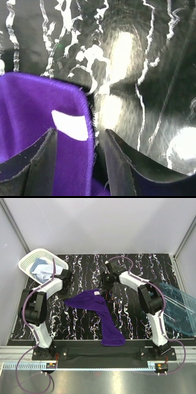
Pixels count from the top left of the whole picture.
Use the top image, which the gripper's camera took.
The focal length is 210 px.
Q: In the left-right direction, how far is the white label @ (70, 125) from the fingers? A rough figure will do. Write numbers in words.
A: Left: one centimetre.
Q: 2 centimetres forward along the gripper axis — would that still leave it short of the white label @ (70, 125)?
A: Yes.
